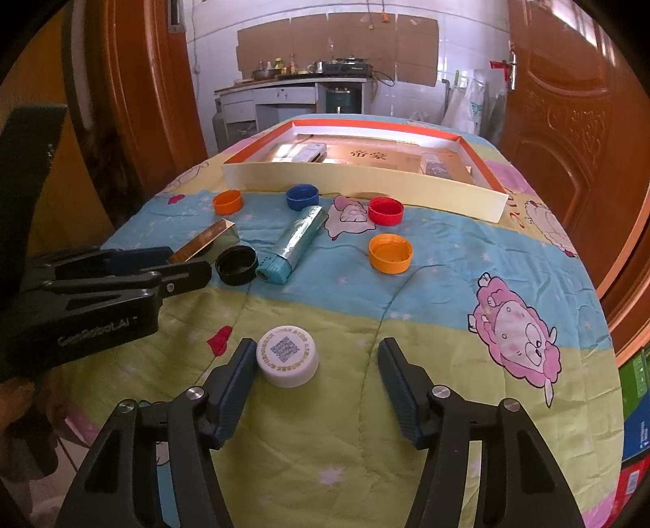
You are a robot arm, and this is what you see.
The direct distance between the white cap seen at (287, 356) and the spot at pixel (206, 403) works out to 5 centimetres.
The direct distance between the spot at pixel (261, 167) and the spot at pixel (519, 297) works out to 26 centimetres.
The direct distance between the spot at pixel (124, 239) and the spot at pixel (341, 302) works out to 24 centimetres.
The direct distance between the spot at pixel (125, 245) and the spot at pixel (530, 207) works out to 48 centimetres.
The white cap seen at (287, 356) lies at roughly 11 centimetres from the camera.
